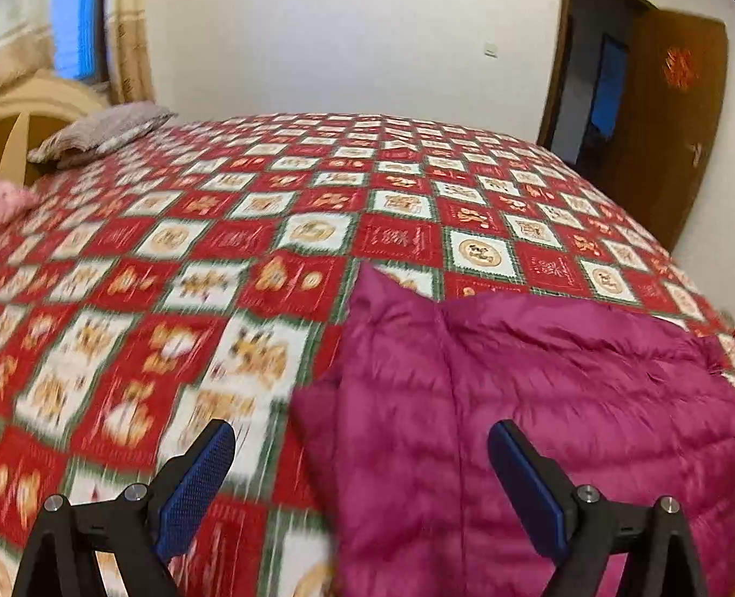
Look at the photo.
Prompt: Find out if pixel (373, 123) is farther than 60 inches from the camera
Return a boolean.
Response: false

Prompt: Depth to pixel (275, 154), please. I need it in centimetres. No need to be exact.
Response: roughly 62 centimetres

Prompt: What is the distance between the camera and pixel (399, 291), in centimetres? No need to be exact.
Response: roughly 24 centimetres

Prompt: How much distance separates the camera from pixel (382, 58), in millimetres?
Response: roughly 1575 millimetres

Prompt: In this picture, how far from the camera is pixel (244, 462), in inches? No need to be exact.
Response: roughly 7 inches

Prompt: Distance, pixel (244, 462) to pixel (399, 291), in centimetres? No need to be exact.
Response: roughly 16 centimetres

